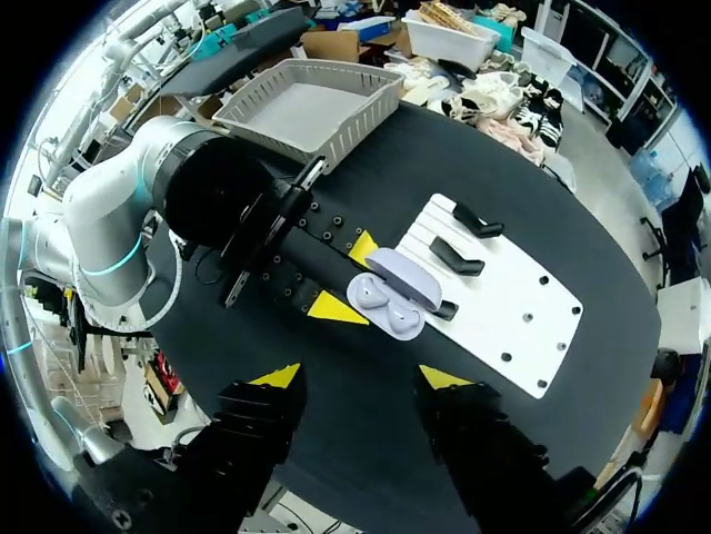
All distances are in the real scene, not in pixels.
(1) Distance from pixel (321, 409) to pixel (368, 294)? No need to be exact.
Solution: 231 mm
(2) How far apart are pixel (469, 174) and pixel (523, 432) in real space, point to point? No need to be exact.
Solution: 405 mm
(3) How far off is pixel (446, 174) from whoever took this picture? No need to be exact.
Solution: 320 mm
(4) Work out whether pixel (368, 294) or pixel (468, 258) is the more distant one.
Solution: Pixel (468, 258)
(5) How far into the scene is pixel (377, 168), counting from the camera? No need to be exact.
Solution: 339 mm
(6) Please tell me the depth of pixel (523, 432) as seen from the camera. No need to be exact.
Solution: 225 mm
